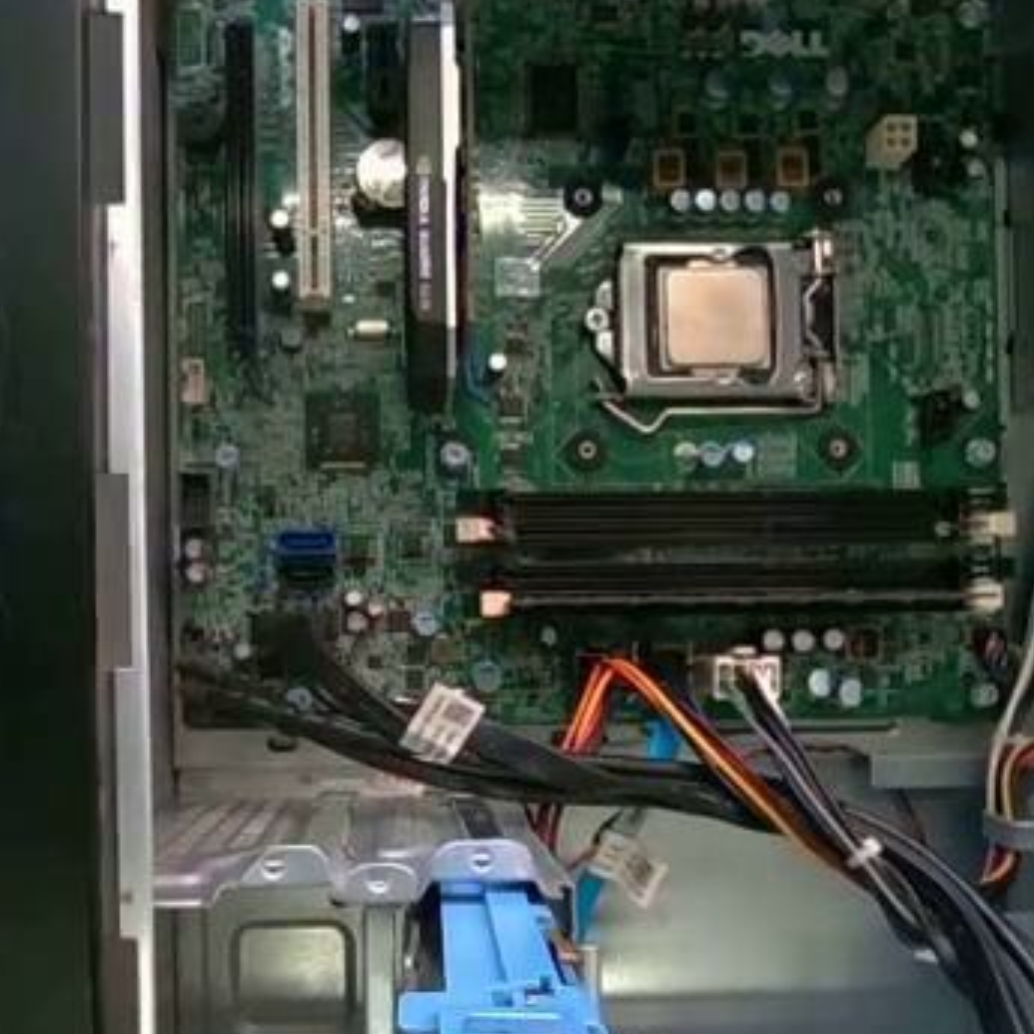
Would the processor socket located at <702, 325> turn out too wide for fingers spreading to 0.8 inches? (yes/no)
Yes.

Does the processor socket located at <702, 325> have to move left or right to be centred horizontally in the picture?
Left.

